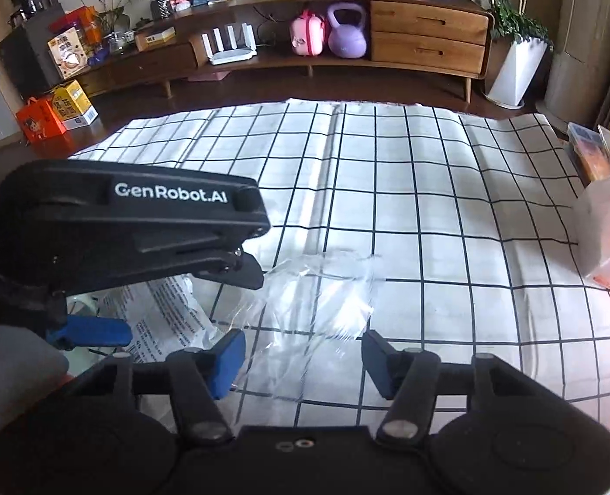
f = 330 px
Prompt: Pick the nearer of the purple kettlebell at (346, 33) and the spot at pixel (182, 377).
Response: The spot at pixel (182, 377)

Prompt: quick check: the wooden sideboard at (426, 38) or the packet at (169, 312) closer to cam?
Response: The packet

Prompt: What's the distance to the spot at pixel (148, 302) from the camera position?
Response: 8.3 inches

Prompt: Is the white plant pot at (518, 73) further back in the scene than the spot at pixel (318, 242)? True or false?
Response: True

